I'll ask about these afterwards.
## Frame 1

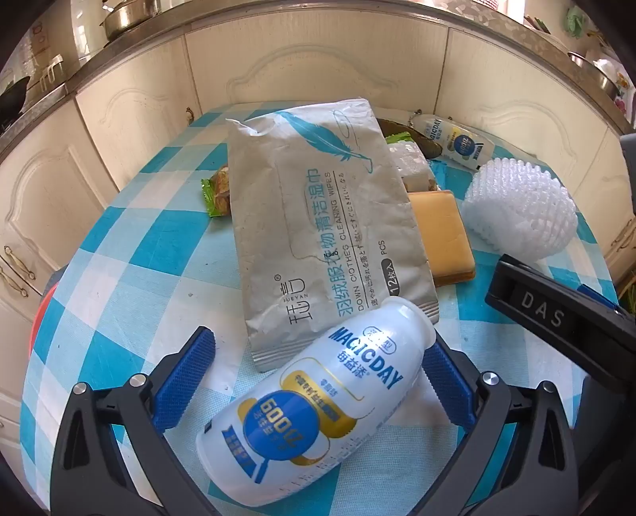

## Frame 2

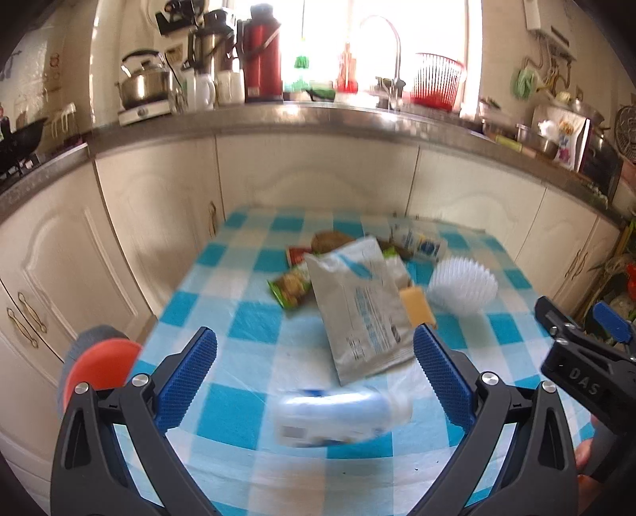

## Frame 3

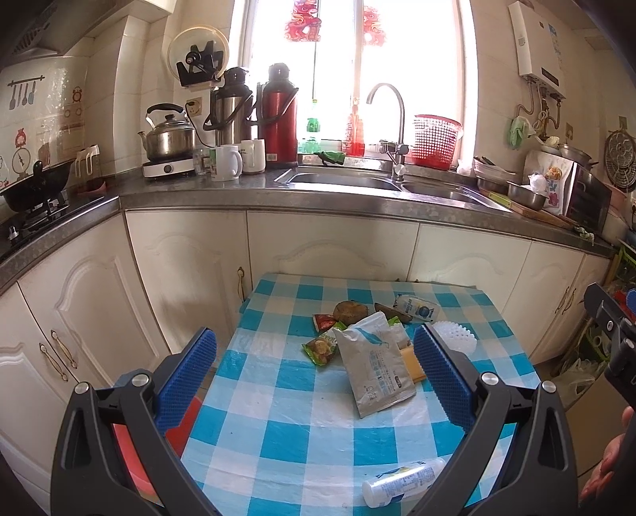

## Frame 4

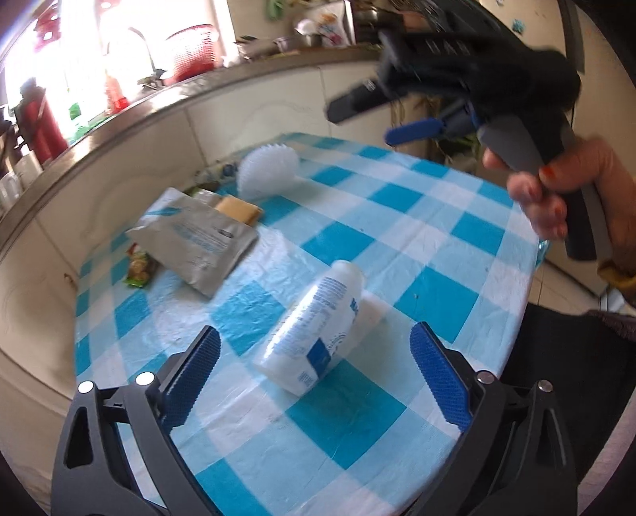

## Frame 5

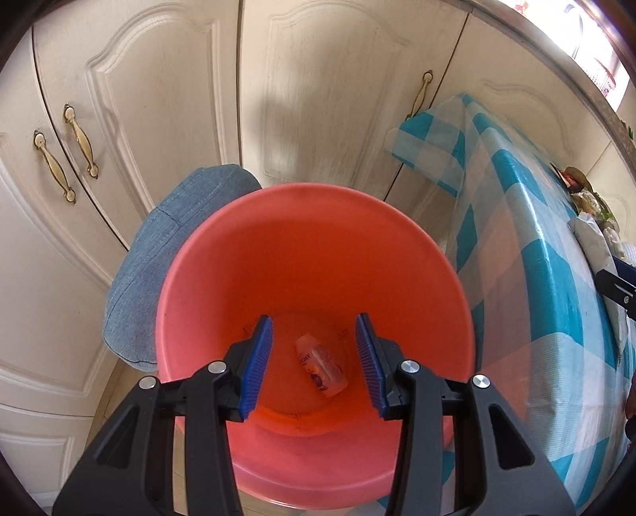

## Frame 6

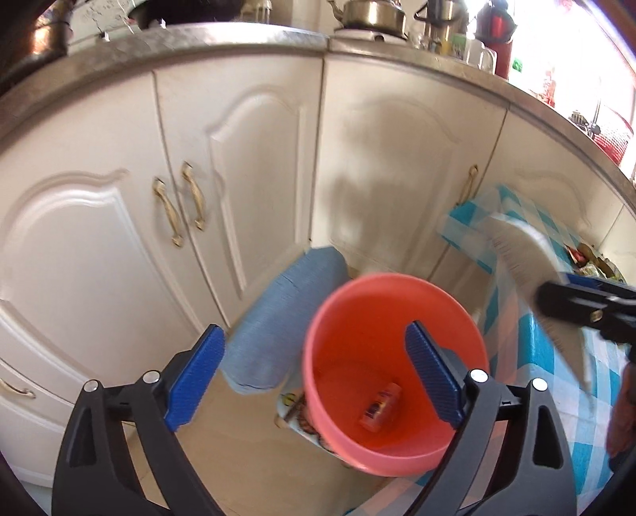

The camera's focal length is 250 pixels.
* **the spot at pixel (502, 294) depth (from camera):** 9.8 inches
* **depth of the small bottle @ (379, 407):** 13.2 inches
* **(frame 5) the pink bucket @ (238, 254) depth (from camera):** 7.5 inches
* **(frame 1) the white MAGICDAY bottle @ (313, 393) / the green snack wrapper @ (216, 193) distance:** 6.0 inches
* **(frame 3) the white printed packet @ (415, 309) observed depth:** 17.9 inches
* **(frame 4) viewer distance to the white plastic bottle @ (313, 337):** 5.3 inches
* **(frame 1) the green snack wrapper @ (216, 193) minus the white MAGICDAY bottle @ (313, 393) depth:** 4.0 inches
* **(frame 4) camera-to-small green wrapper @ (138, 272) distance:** 9.8 inches
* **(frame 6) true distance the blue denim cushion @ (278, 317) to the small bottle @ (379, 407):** 9.1 inches
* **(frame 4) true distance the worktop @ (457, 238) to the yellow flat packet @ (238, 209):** 10.1 inches
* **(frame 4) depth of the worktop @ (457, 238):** 8.7 inches
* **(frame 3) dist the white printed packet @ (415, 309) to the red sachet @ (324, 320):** 7.4 inches
